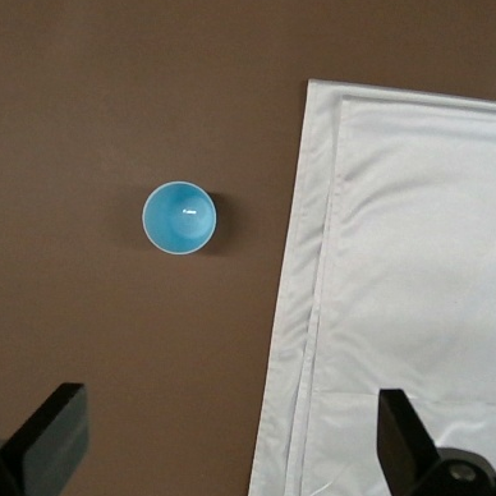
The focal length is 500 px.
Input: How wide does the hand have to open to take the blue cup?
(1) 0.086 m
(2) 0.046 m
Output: 1
